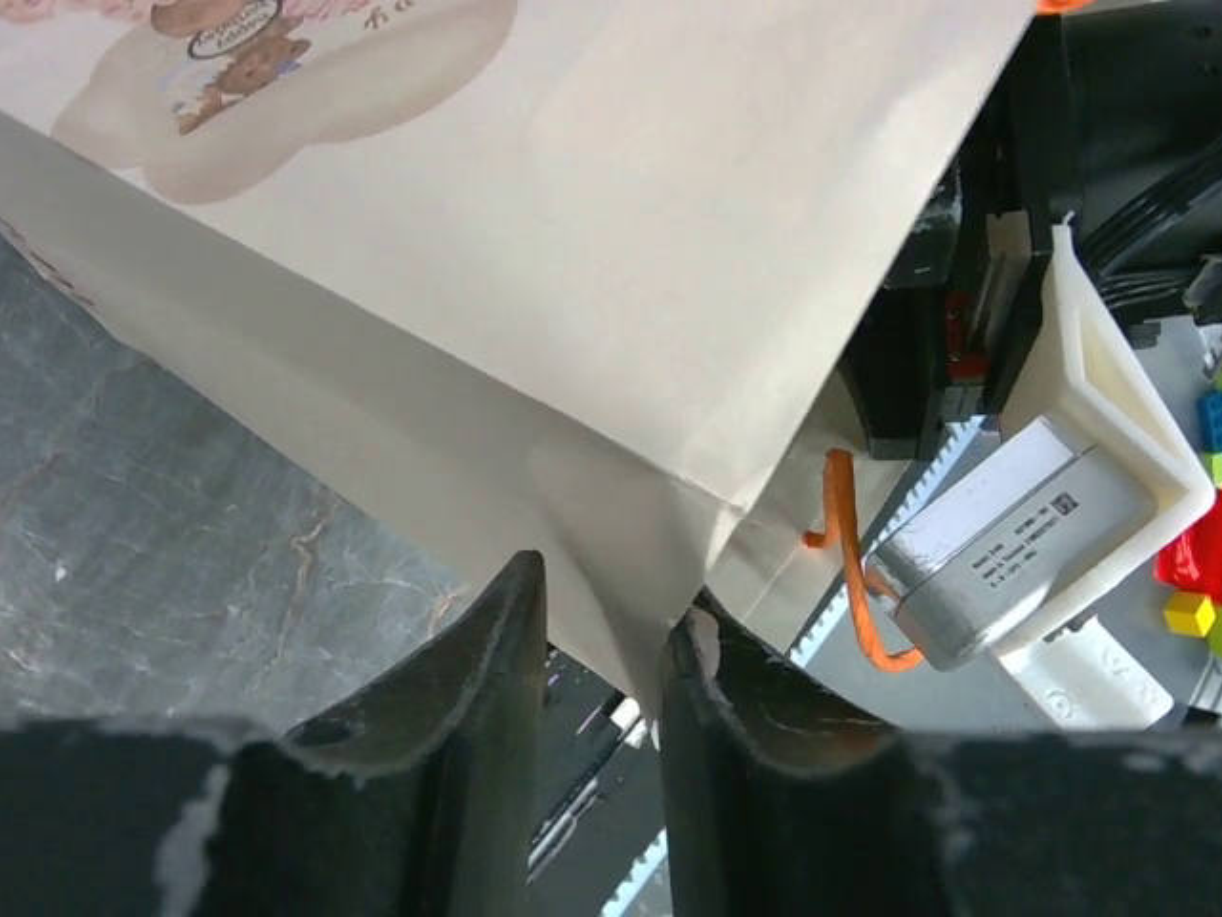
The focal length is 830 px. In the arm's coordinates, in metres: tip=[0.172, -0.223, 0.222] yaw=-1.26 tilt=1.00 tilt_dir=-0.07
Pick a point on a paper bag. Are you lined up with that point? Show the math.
Paper bag: at (548, 251)
Spot straight below the gripper: (331, 515)
Error right in the image ≈ -0.028 m (as if seen from straight overhead; perspective puts the point's pixel right of the landing spot)
Error up in the image ≈ 0.045 m
Image right, in the arm's axes = (cos(yaw), sin(yaw)) = (cos(-1.26), sin(-1.26)) = (0.306, -0.952)
Image up, in the arm's axes = (-sin(yaw), cos(yaw)) = (0.952, 0.306)
Move = error right × image right + error up × image up = -0.028 × (0.306, -0.952) + 0.045 × (0.952, 0.306) = (0.034, 0.040) m
Target = tip + move = (0.172, -0.223) + (0.034, 0.040) = (0.206, -0.183) m
Length of the move = √(0.034² + 0.040²) = 0.052 m
Lined up (within 0.02 m)? 0.052 ≥ 0.02, so no
